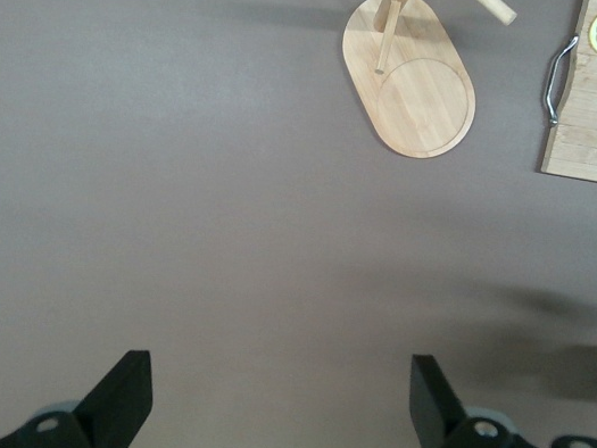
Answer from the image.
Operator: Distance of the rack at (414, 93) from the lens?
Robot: Estimated at 564 millimeters.
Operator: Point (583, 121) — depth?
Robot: 554 millimeters from the camera.
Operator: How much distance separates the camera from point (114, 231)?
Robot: Estimated at 629 millimeters.
